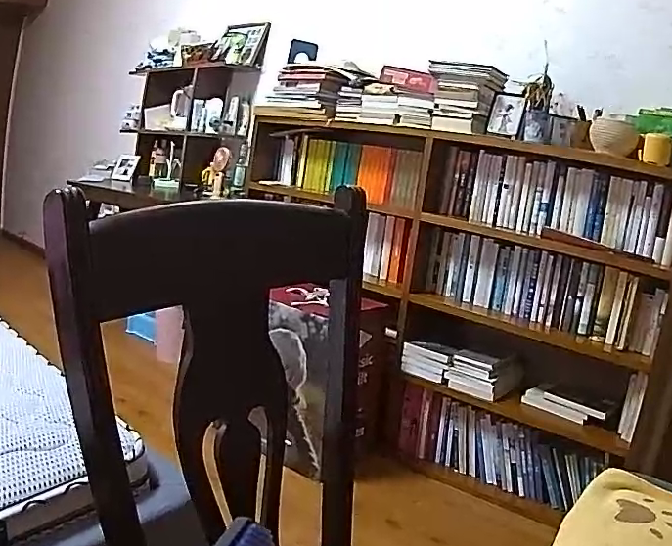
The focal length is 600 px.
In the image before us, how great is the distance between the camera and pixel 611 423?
1569mm

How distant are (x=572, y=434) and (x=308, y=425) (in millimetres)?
791

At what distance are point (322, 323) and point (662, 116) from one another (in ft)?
3.61

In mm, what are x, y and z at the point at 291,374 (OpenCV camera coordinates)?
(-142, 302, 1828)

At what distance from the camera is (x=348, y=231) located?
29.63 inches

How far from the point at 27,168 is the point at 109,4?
1623mm

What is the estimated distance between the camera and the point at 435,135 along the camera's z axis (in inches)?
69.44

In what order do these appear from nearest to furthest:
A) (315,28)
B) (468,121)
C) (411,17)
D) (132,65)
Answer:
(468,121), (411,17), (315,28), (132,65)

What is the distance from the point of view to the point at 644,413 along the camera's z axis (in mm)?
1480

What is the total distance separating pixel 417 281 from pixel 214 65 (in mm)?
1499

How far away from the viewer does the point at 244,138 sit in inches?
98.52

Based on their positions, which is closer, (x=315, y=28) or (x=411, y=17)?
(x=411, y=17)

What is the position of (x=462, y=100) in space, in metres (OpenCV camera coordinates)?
(0.348, -0.514, 1.707)

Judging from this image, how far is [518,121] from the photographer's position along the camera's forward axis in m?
1.66

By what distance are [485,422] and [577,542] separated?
1.42 m

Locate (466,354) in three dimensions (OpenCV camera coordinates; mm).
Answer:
(399, 251, 1813)

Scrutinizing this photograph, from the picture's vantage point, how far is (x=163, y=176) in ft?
9.63

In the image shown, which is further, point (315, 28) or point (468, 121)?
point (315, 28)

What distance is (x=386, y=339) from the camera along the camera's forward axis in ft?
6.30

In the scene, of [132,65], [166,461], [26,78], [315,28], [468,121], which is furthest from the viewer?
[26,78]

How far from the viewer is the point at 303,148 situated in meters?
2.26

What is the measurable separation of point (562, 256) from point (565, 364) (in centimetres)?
35.9

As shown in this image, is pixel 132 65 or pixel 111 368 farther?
pixel 132 65
